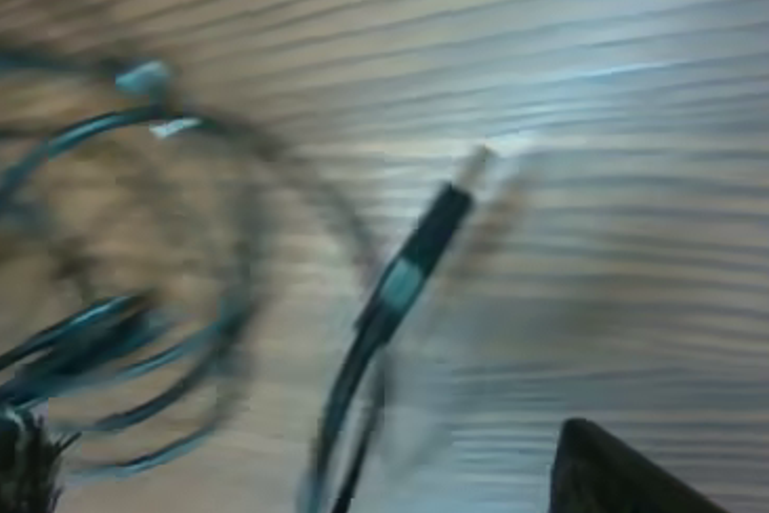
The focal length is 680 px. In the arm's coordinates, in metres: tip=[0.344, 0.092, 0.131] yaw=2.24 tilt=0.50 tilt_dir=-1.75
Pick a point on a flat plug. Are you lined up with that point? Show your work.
Flat plug: pixel (427, 238)
Going straight down, the gripper lands at: (455, 284)
Gap right in the image ≈ -0.010 m
Gap up in the image ≈ 0.014 m
Image right, in the arm's axes = (cos(yaw), sin(yaw)) = (cos(2.24), sin(2.24)) = (-0.620, 0.784)
Image up, in the arm's axes = (-sin(yaw), cos(yaw)) = (-0.784, -0.620)
Move = gap right · image right + gap up · image up = -0.010 · (-0.620, 0.784) + 0.014 · (-0.784, -0.620) = (-0.005, -0.017) m
New position = tip + move = (0.344, 0.092) + (-0.005, -0.017) = (0.339, 0.075) m
Length of the move = √((-0.005)² + (-0.017)²) = 0.018 m
Lined up (within 0.02 m)? 0.018 < 0.02, so yes
